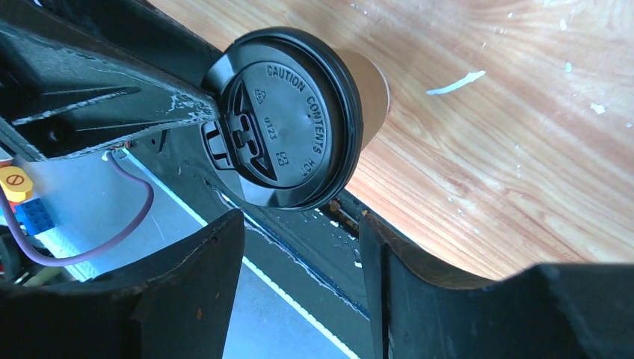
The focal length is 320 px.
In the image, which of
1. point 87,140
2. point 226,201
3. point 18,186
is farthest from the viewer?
point 18,186

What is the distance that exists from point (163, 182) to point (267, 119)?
0.932 feet

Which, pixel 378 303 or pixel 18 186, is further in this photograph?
pixel 18 186

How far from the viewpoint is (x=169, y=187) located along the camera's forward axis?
0.381 m

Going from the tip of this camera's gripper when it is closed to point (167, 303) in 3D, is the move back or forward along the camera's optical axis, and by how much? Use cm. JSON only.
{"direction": "back", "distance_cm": 7.8}

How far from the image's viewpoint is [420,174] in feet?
0.743

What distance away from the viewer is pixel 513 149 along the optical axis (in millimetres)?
192

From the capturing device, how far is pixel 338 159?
0.139m

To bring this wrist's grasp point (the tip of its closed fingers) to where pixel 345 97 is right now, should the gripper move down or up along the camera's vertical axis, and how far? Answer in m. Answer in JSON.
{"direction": "up", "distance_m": 0.051}

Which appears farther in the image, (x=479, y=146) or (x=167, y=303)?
(x=479, y=146)

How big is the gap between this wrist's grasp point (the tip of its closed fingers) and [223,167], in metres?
0.052

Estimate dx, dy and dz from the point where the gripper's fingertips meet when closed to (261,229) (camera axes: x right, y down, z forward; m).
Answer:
(-0.047, 0.034, 0.178)

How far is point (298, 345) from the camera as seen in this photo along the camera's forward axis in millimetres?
370

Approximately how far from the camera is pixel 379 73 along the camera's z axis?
214 millimetres

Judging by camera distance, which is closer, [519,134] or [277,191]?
[277,191]

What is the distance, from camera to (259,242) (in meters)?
0.335

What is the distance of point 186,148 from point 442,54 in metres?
0.264

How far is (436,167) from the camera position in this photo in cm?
21.9

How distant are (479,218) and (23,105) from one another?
0.836 ft

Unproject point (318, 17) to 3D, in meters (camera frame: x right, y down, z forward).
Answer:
(0.003, -0.111, 0.222)

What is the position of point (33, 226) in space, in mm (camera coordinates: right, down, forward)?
(-542, 94, 614)

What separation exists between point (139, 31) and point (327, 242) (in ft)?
0.705

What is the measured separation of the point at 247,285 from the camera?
377 millimetres

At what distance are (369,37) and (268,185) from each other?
4.84 inches

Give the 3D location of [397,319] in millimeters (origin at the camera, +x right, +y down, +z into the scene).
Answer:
(20, 33, 75)

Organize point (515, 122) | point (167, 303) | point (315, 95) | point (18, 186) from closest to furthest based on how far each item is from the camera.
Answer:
point (167, 303), point (315, 95), point (515, 122), point (18, 186)

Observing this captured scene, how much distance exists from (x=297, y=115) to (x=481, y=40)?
120 mm
